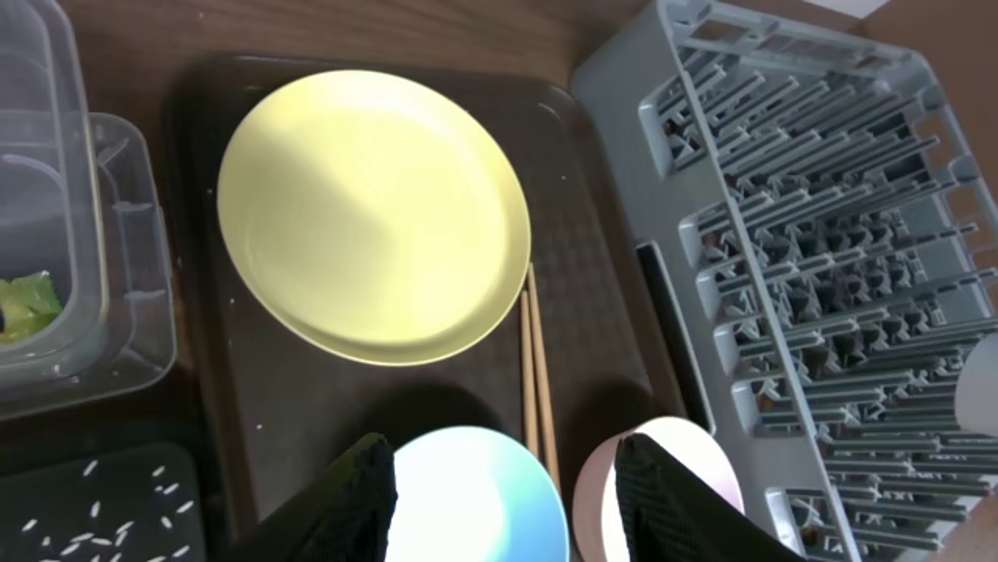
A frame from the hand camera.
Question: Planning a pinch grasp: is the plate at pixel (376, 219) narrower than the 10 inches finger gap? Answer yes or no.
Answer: yes

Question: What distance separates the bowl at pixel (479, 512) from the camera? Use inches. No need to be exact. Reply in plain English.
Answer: Roughly 11 inches from the viewpoint.

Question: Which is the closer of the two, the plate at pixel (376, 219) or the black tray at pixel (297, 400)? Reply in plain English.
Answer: Pretty sure it's the black tray.

